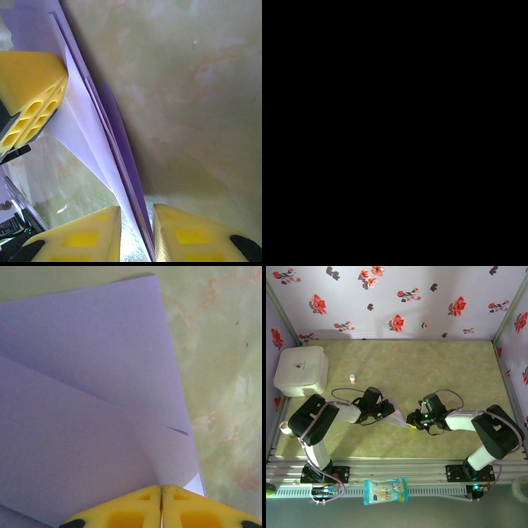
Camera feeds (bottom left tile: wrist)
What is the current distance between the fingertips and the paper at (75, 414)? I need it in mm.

~47 millimeters

